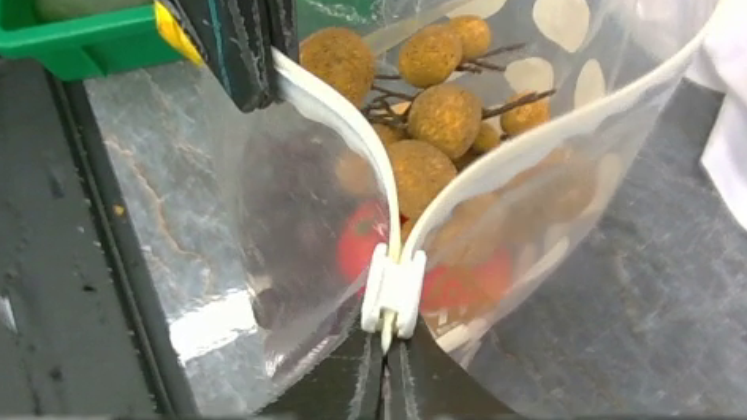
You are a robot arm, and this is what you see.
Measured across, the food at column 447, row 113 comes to 23 mm.
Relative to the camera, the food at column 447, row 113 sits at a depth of 205 mm.
